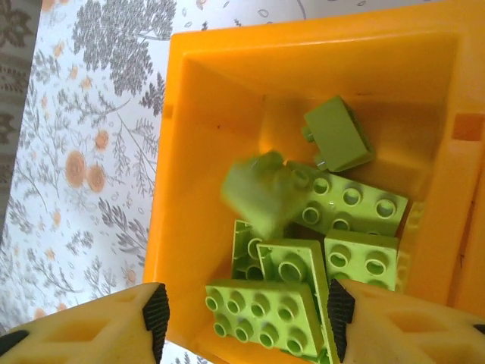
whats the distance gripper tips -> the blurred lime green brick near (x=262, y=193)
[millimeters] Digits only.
60
